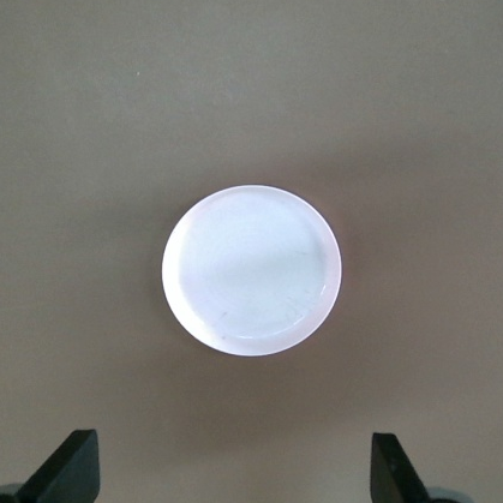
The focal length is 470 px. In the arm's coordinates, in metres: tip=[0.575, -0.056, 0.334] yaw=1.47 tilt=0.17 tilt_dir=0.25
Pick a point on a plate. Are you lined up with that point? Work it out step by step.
Plate: at (251, 259)
Where the gripper would land: (236, 244)
Offset right in the picture ~ 0.016 m
Offset up in the picture ~ -0.017 m
Picture right, in the arm's axes = (cos(yaw), sin(yaw)) = (cos(1.47), sin(1.47)) = (0.101, 0.995)
Picture up, in the arm's axes = (-sin(yaw), cos(yaw)) = (-0.995, 0.101)
Move = offset right * picture right + offset up * picture up = 0.016 * (0.101, 0.995) + (-0.017) * (-0.995, 0.101) = (0.019, 0.014) m
New position = tip + move = (0.575, -0.056) + (0.019, 0.014) = (0.594, -0.042) m
Distance to move = sqrt(0.019**2 + 0.014**2) = 0.024 m
Lined up (within 0.02 m)? 0.024 >= 0.02, so no
